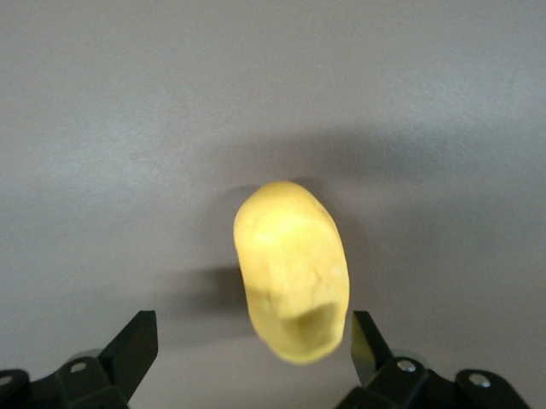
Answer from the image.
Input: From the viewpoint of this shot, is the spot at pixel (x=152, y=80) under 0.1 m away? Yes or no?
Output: no
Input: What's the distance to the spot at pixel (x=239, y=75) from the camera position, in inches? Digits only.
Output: 7.2
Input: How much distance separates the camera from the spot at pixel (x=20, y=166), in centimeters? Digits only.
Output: 18.5
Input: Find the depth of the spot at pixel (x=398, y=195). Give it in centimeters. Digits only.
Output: 19.3
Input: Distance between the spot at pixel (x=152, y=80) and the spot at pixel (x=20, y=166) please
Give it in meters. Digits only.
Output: 0.089
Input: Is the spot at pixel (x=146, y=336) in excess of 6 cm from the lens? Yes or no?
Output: yes
